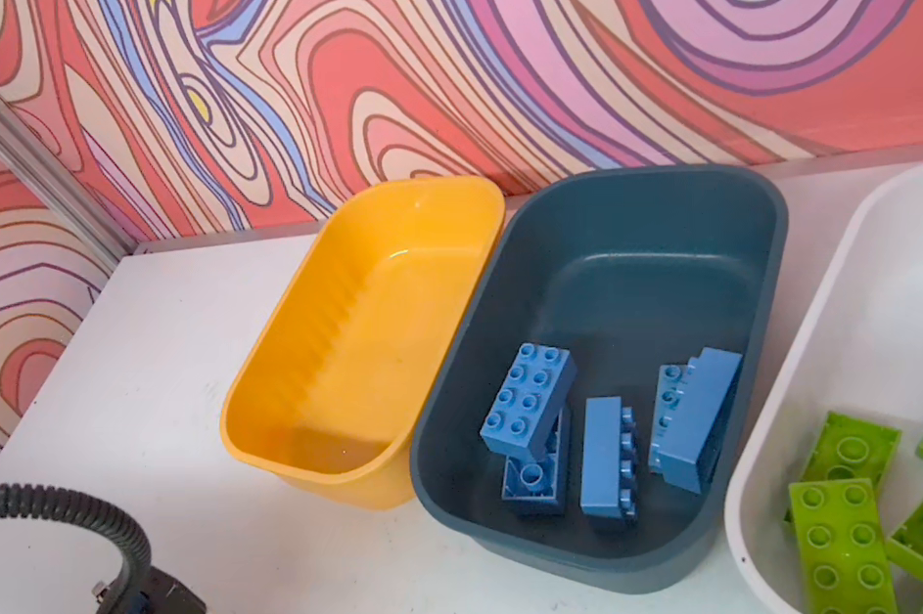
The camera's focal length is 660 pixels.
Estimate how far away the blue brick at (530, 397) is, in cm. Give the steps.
Physical size ≈ 6.7 cm
Edge pixels: (505, 456), (552, 347)
Size in pixels = √((552 - 505)² + (456 - 347)²) = 119 px
Distance = focal length · physical size / size in pixels = 660 · 6.7 / 119 = 37.2 cm
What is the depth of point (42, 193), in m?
0.792
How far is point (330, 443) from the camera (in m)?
0.496
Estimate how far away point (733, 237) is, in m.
0.406
